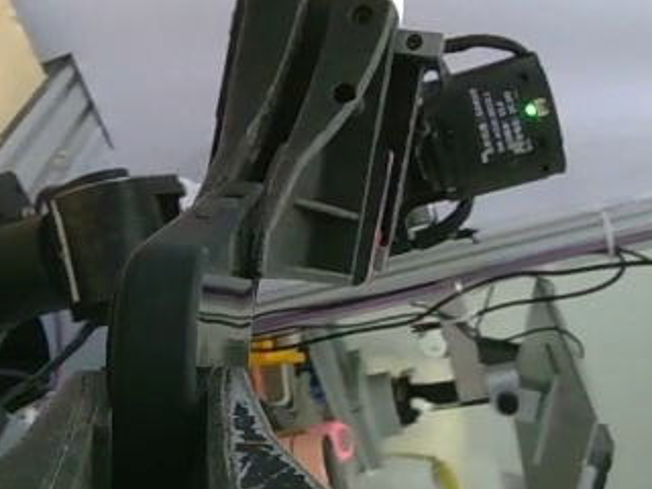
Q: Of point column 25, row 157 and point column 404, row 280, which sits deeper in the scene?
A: point column 404, row 280
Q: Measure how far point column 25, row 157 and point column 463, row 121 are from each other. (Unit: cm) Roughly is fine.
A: about 40 centimeters
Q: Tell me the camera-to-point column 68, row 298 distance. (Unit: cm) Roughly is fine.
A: about 50 centimeters
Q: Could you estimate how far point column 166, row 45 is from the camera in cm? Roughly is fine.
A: about 76 centimeters
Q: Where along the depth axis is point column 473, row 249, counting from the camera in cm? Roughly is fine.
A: about 85 centimeters
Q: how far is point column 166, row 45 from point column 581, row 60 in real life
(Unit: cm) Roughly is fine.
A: about 35 centimeters
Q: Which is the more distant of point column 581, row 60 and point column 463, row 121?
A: point column 581, row 60
